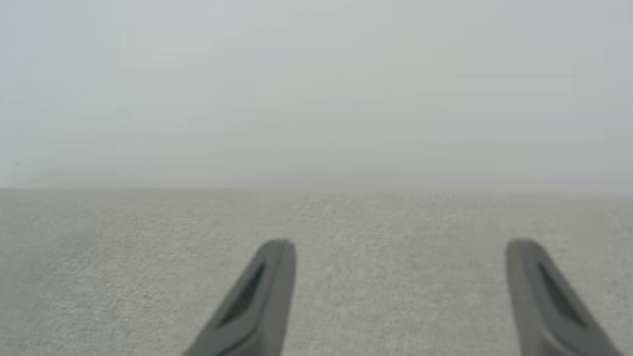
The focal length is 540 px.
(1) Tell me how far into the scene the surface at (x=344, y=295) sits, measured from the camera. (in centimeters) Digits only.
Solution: 32.9
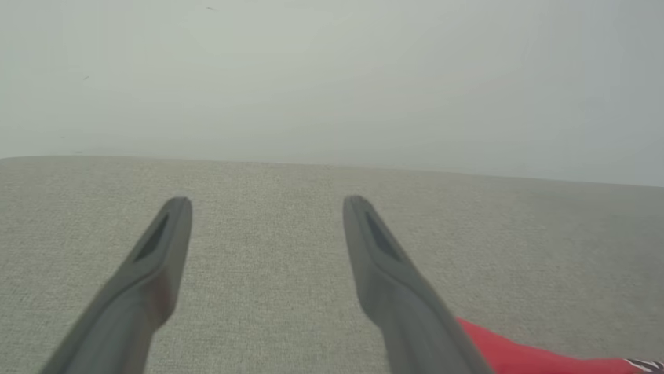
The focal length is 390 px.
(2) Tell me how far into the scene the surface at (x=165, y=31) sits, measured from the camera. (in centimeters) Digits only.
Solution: 56.6
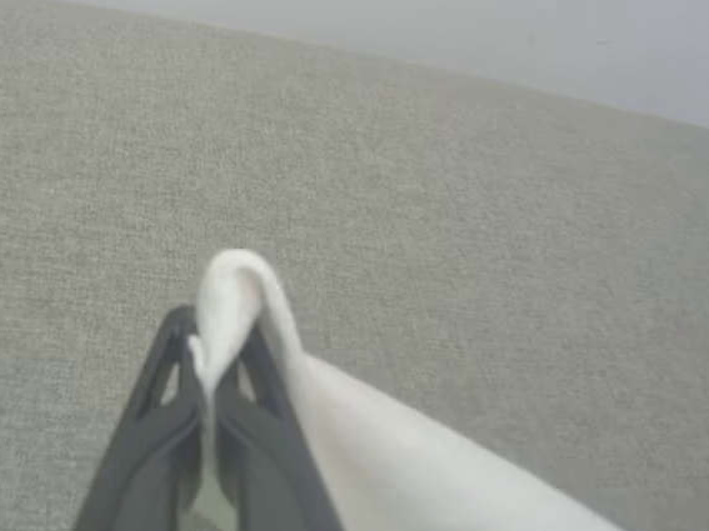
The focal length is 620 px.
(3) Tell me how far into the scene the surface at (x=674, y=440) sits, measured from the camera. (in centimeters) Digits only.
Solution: 22.7
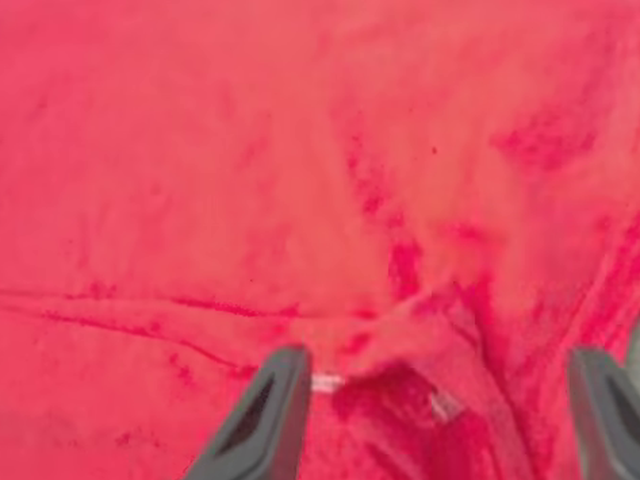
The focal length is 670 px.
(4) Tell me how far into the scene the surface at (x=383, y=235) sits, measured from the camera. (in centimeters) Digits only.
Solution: 18.2
